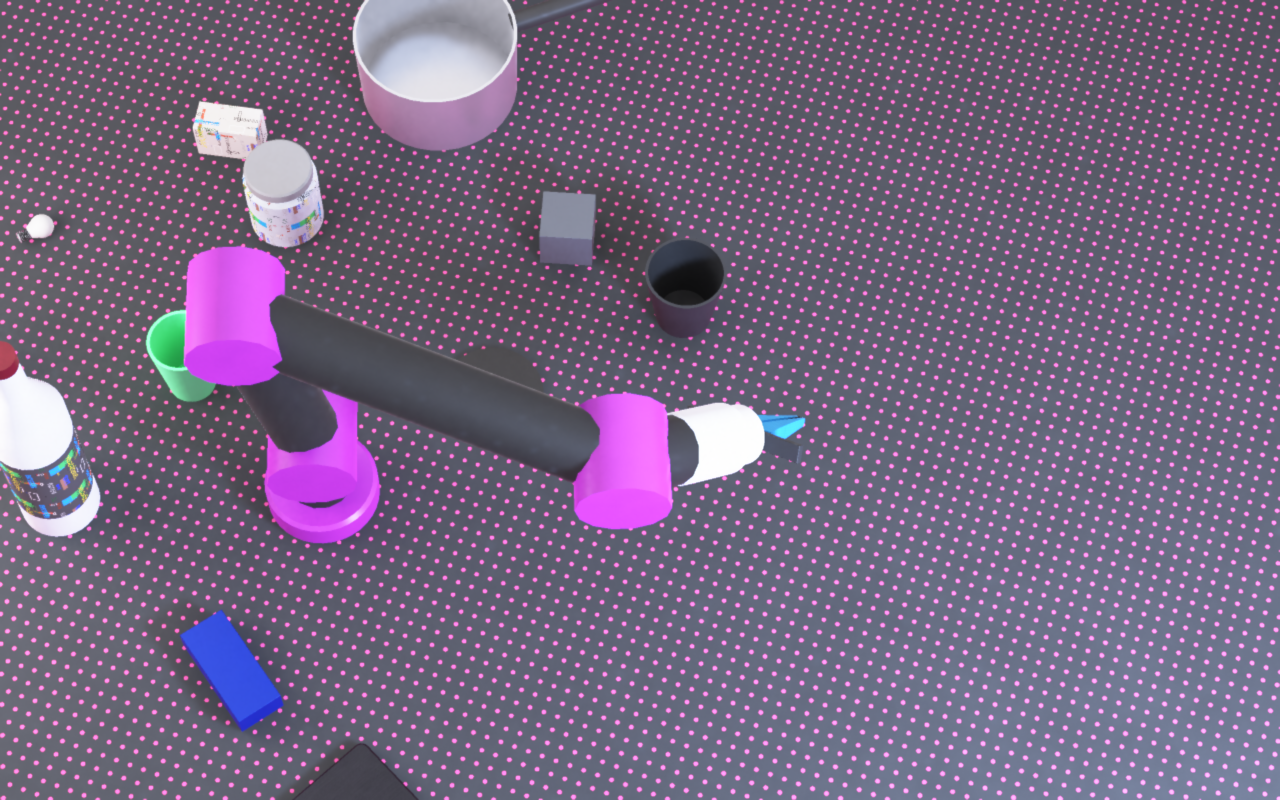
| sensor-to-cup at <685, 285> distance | 2.65 metres. |
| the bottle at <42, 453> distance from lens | 2.37 metres. |
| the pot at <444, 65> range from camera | 2.78 metres. |
